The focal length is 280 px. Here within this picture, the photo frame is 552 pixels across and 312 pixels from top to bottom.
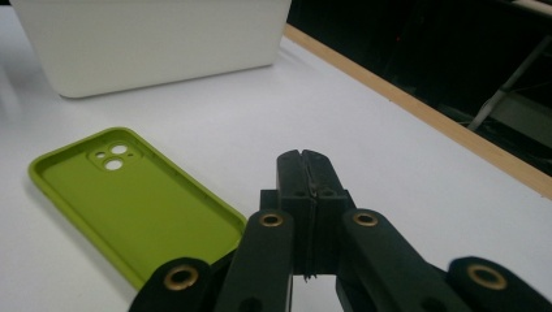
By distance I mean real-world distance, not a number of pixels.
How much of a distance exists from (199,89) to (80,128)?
0.129 metres

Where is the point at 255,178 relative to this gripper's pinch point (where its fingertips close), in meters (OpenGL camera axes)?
(-0.026, -0.013, -0.132)

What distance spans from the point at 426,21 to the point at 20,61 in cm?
157.1

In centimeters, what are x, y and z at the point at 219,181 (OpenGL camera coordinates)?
(-4.7, -2.1, -23.6)

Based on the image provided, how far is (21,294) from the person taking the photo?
15.3 cm

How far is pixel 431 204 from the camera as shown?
0.262 metres

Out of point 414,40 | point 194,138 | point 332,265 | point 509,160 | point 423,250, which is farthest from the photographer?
point 414,40

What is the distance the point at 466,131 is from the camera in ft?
1.369

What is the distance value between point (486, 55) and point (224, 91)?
6.057 ft

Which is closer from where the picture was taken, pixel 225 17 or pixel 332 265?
pixel 332 265

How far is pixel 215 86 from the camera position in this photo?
341mm

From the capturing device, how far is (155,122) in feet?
0.896

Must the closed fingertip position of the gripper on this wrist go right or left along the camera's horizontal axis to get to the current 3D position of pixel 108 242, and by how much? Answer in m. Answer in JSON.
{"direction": "left", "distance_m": 0.115}

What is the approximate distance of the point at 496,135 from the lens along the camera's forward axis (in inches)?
67.83

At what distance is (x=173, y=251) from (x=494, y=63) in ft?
6.588

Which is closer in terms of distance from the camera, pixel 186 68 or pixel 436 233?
pixel 436 233

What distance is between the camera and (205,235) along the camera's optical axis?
19.4cm

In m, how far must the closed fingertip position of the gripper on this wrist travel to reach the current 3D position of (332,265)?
0.045

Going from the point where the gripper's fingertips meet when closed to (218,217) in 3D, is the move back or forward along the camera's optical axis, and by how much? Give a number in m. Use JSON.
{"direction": "forward", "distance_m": 0.094}

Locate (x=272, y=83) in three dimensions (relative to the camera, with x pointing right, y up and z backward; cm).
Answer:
(-0.3, 9.4, -37.2)

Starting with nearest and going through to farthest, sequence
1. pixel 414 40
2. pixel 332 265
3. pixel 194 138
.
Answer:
pixel 332 265
pixel 194 138
pixel 414 40

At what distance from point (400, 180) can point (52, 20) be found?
33.0cm

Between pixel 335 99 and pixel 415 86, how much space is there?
1.801m

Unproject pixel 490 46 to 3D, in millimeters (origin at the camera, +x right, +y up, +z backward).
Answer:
(1197, 612, -1564)

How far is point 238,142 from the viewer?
0.903ft

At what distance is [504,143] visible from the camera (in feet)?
5.600

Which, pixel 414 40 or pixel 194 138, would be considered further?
pixel 414 40
